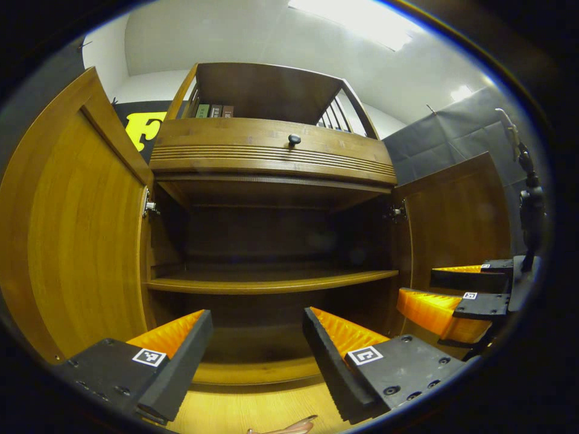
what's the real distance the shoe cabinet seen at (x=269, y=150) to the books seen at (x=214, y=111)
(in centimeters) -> The distance is about 46.0 centimeters.
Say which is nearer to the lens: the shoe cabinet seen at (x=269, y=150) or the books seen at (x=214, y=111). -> The shoe cabinet is closer.
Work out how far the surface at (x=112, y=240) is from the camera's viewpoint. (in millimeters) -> About 156 millimeters.
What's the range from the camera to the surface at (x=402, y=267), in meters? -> 0.401 meters from the camera.
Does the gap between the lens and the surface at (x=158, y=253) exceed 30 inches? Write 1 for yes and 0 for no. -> 0
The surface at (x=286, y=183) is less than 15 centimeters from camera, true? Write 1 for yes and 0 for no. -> 0
